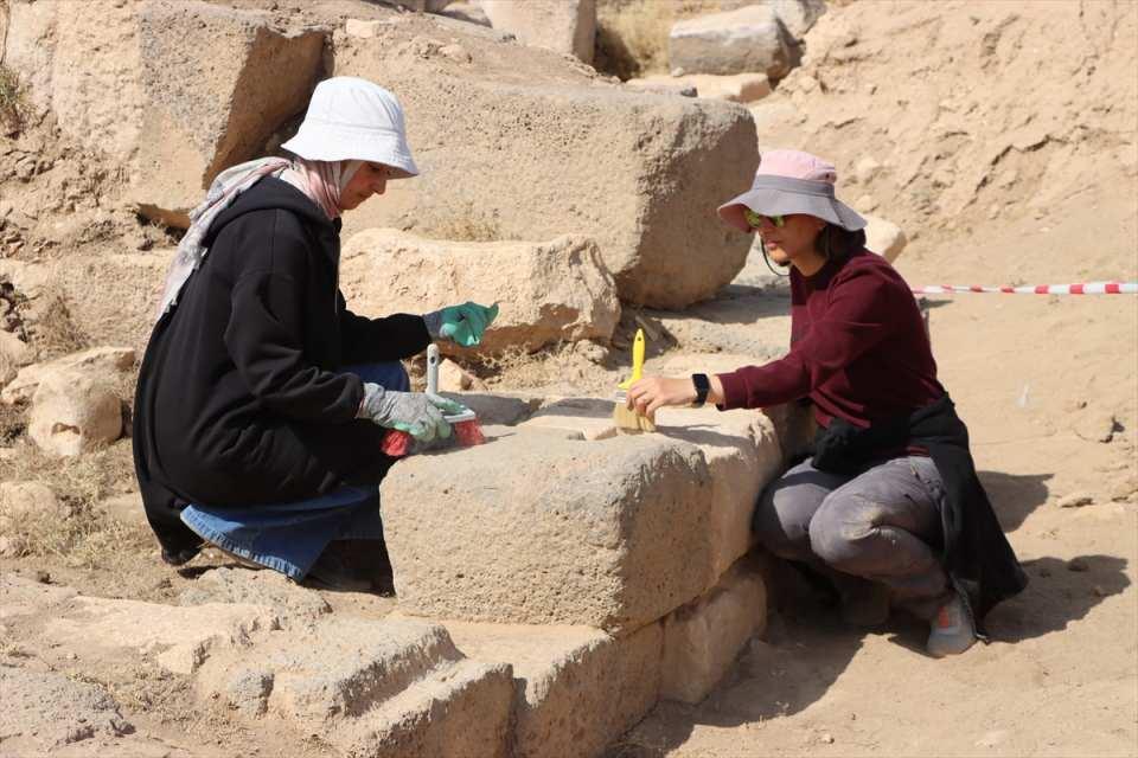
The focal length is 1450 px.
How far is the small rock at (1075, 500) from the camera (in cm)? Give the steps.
Edge pixels: (1058, 501), (1093, 499)
Actual size ≈ 12.8 cm
Apparent size = √((1093 − 1058)² + (501 − 499)²) = 35 px
Depth = focal length × actual size ÷ apparent size = 1450 × 12.8 ÷ 35 = 530.3 cm
